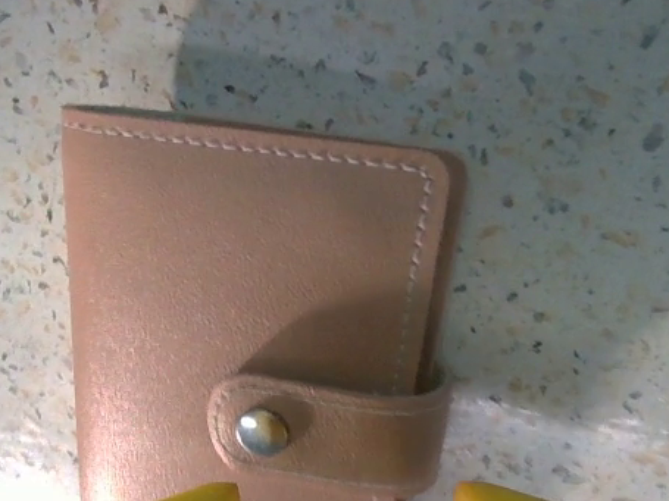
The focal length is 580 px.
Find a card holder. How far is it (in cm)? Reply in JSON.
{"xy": [262, 271], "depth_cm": 10.1}
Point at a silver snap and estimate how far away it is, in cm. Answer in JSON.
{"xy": [262, 428], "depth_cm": 10.5}
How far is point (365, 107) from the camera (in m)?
0.11
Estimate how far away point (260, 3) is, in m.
0.11
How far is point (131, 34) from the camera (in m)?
0.12
